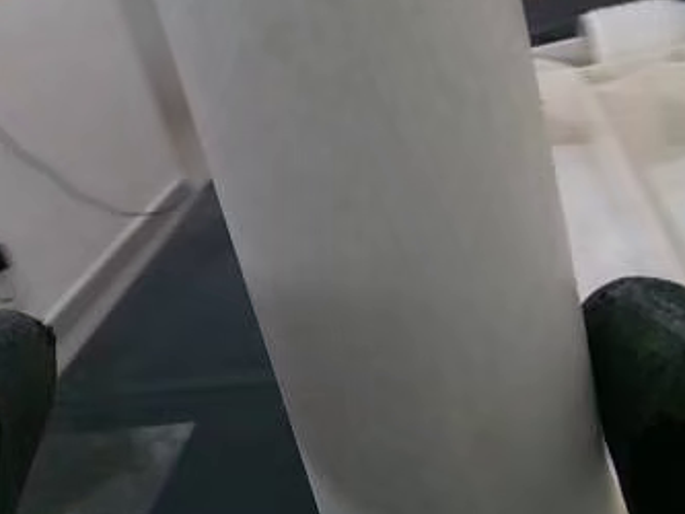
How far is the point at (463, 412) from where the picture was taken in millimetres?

84

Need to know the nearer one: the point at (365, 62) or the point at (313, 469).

point at (365, 62)

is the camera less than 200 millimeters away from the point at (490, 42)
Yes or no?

yes

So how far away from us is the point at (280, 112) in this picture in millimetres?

78

